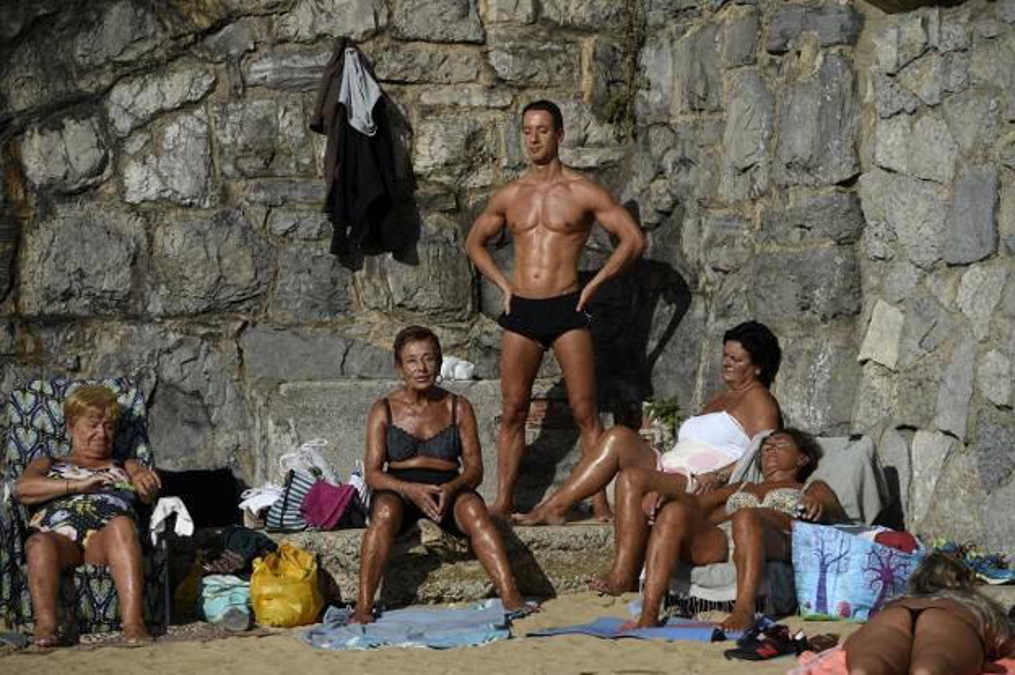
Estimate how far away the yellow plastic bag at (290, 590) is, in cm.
1295.4
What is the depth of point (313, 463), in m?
14.767
